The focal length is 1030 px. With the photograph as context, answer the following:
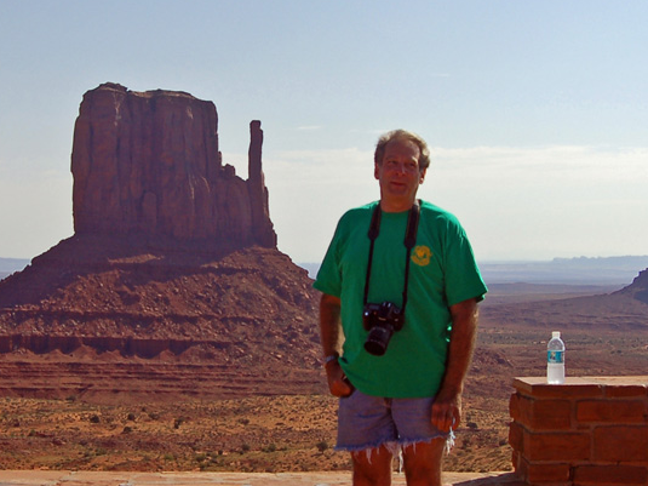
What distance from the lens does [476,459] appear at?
25008 millimetres

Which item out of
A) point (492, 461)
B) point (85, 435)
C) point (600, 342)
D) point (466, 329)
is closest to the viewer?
point (466, 329)

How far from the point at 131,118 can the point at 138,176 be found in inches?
165

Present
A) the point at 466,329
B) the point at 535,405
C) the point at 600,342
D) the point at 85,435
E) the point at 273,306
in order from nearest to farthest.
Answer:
the point at 466,329 < the point at 535,405 < the point at 85,435 < the point at 273,306 < the point at 600,342

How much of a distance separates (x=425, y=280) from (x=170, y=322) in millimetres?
52899

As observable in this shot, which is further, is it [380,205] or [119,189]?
[119,189]

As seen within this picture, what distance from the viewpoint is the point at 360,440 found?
185 inches

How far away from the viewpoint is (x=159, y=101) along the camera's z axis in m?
69.8

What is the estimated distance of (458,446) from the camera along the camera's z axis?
27441 mm

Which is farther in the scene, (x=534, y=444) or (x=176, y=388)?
(x=176, y=388)

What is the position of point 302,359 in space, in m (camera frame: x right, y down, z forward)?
(-1.23, 6.14, 55.22)

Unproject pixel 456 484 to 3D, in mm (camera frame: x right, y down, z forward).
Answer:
(687, 1277, 5662)

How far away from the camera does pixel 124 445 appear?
2986cm

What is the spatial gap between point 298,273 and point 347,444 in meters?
64.1

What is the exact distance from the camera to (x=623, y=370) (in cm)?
5435

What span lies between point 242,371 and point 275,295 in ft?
42.8

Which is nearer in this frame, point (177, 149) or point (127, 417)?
point (127, 417)

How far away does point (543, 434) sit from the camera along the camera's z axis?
5655 millimetres

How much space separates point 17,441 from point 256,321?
2919 centimetres

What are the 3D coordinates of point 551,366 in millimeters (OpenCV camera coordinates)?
(1211, 661, 5770)

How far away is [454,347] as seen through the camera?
182 inches

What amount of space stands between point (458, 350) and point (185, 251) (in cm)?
6201

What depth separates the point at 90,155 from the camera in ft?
218
